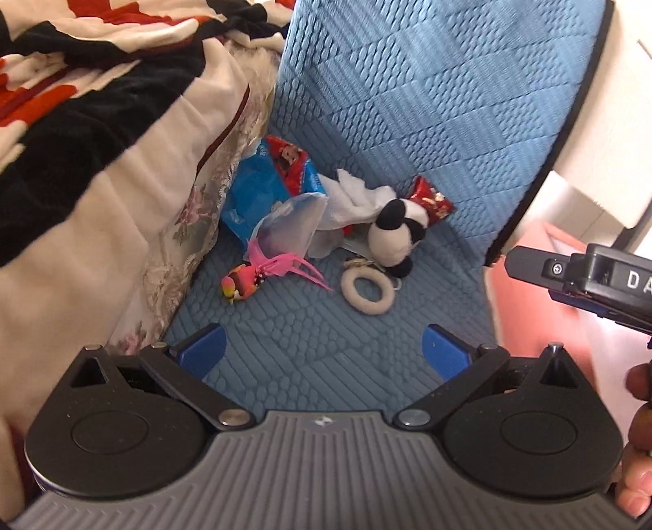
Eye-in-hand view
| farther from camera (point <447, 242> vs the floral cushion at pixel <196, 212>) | Point <447, 242> |
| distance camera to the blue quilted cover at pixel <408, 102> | 32.1 centimeters |
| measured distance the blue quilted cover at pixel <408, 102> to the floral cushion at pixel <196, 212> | 27.1 centimeters |
